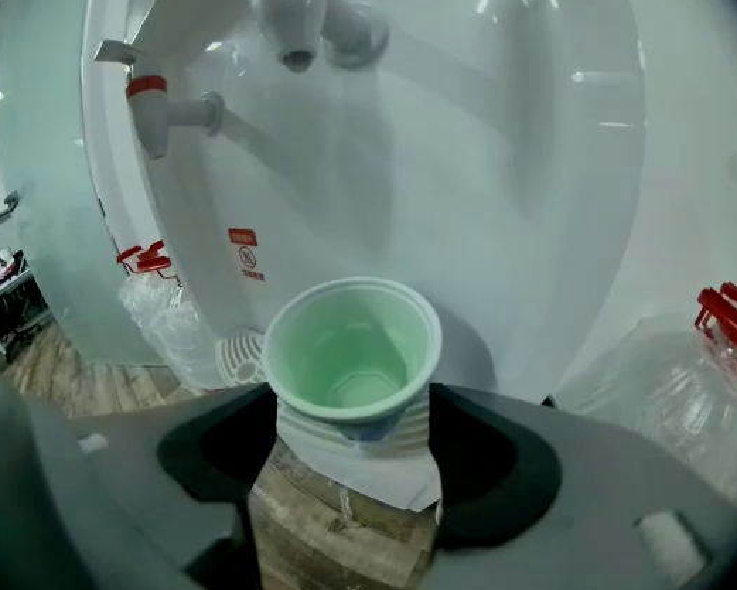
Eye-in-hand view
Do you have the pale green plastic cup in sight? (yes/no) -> yes
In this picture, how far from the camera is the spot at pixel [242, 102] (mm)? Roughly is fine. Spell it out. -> eighty-three millimetres
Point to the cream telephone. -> no cream telephone visible
